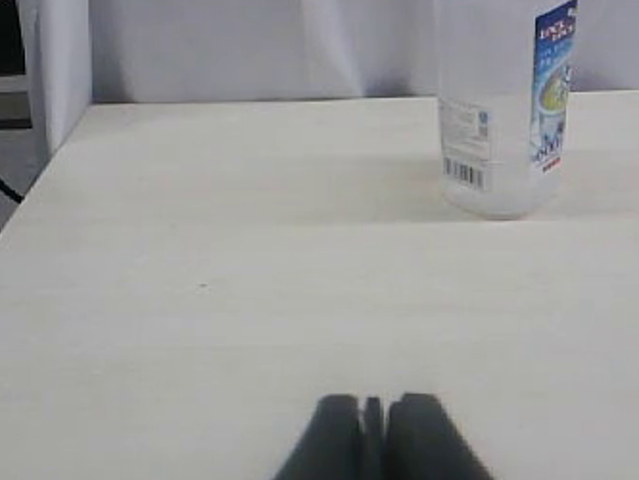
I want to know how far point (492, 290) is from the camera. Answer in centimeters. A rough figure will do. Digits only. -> 47
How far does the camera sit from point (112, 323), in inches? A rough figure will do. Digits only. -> 19
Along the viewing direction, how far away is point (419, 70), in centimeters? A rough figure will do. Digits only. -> 68
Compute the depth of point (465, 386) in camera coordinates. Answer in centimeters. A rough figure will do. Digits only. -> 41
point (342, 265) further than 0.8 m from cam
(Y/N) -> N
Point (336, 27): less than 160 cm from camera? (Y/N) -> Y
